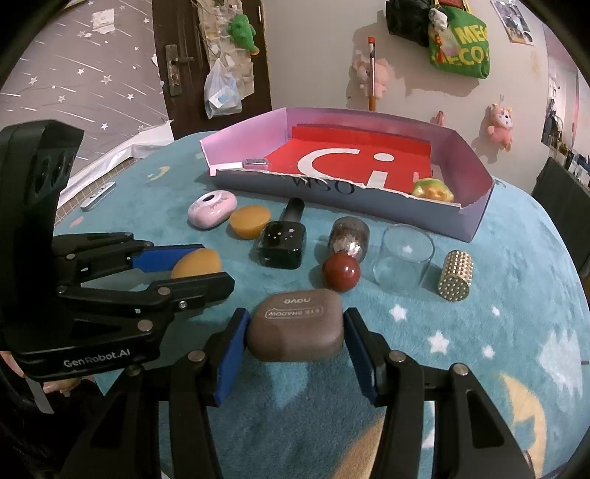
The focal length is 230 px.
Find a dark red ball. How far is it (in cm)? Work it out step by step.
Position in the image: (341, 270)
Edge pixels: (324, 262), (357, 282)
Apparent size = √((357 - 324)² + (282 - 262)²) = 39 px
True size ≈ 2.5 cm
Depth = focal length × true size / apparent size = 230 × 2.5 / 39 = 14.7 cm
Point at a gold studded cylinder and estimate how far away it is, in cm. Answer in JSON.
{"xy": [453, 283], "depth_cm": 12.6}
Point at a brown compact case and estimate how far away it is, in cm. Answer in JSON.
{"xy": [295, 326], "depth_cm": 10.0}
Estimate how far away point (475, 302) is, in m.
0.129
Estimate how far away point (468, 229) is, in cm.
16.3
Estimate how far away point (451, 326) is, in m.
0.120
